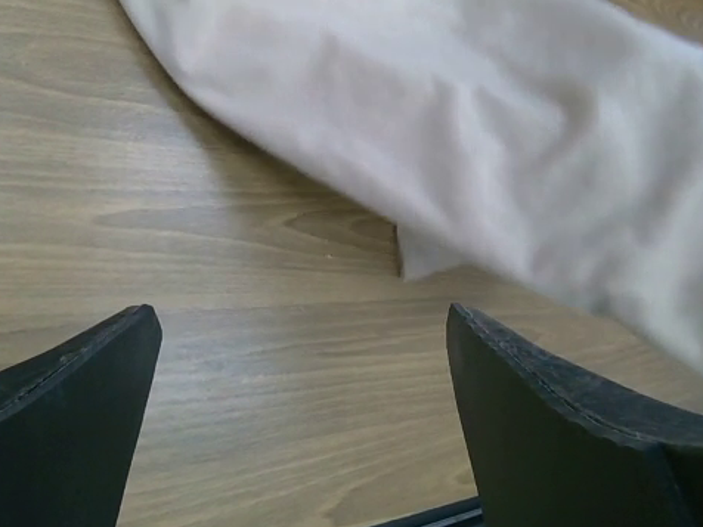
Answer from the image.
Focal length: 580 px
The distance between the lens and the point at (x=183, y=52) is 10.3 inches.
The point at (x=210, y=357) lies at roughly 11.4 inches from the camera.
The distance between the lens and the point at (x=177, y=33) is 10.3 inches.
The point at (x=570, y=357) lies at roughly 18.7 inches from the camera.
The depth of the point at (x=547, y=396) is 3.6 inches.
